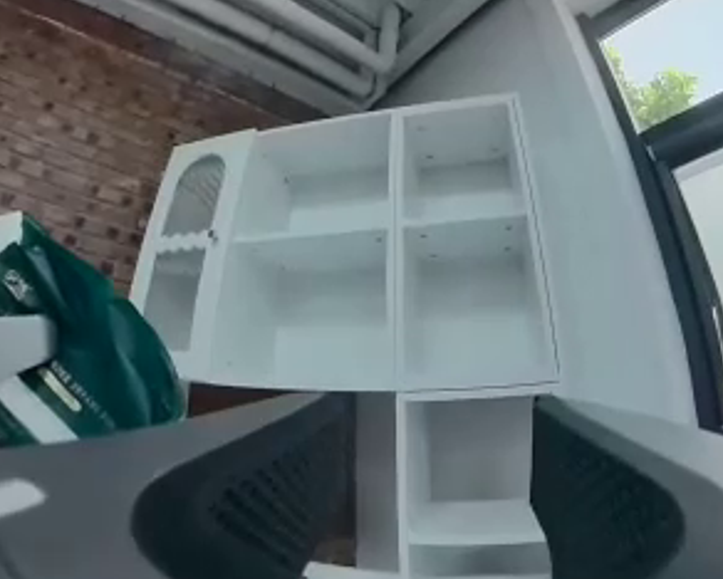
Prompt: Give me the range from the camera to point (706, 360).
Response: 691 millimetres.

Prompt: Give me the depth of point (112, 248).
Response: 1153 millimetres.

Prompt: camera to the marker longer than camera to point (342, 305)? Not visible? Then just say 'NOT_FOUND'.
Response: NOT_FOUND

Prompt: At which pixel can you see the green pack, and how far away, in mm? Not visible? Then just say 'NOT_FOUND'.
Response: (105, 350), 203 millimetres

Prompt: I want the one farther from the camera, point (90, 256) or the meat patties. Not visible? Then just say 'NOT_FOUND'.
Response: NOT_FOUND

